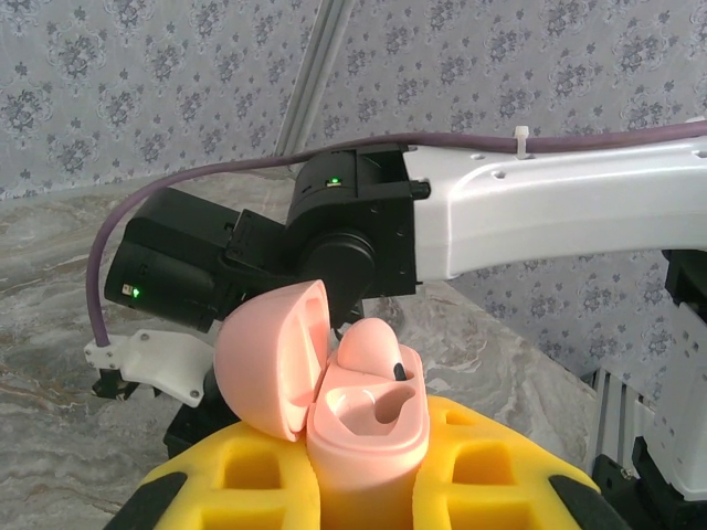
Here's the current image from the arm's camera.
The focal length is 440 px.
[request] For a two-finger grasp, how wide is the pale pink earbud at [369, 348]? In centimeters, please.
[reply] 1.3 centimeters.
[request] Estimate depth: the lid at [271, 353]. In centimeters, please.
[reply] 7.2 centimeters.
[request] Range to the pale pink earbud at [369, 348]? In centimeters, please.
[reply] 9.0 centimeters.
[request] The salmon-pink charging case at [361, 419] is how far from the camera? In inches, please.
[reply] 3.1 inches.
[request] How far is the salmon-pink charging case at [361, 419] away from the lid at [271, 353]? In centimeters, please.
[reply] 2.1 centimeters.
